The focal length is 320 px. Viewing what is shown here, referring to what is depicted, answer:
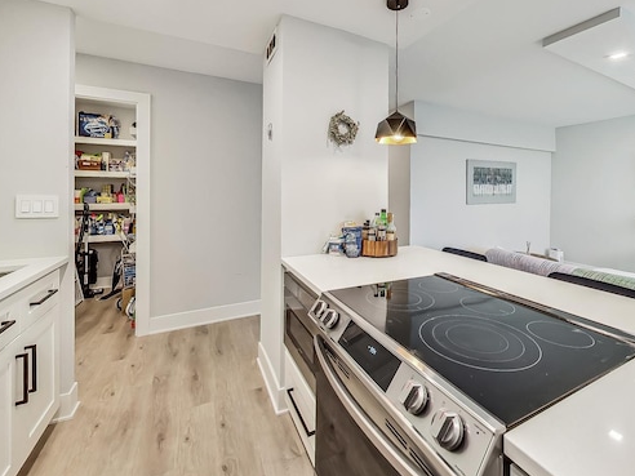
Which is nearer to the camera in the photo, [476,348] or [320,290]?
[476,348]

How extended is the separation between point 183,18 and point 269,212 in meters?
1.26

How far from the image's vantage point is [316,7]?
5.70ft

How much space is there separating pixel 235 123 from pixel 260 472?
112 inches

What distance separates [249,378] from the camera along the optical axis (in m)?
2.31

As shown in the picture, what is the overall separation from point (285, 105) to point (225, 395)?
1.84 metres

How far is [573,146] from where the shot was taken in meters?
4.64

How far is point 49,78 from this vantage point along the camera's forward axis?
1880 millimetres

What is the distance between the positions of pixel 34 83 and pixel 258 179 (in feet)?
5.80

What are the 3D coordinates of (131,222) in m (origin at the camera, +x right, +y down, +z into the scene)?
(-2.18, -0.20, 4.09)

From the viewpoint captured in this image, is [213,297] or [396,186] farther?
[396,186]

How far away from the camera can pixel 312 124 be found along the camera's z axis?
1.91 m

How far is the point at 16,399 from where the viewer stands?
1.50 metres

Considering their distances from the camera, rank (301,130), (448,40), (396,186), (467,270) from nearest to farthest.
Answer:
1. (467,270)
2. (301,130)
3. (448,40)
4. (396,186)

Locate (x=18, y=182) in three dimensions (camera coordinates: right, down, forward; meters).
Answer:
(-1.56, -0.30, 1.88)

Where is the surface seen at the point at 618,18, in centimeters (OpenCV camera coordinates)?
(187, -136, 171)

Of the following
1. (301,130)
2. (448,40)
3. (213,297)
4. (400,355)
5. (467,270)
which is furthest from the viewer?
(213,297)

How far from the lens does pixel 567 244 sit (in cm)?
486

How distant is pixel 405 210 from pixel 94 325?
136 inches

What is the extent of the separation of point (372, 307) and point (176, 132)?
8.96 feet

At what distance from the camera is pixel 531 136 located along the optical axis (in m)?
4.60

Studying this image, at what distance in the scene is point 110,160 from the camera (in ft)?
13.3

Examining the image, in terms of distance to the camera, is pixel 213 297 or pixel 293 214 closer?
pixel 293 214
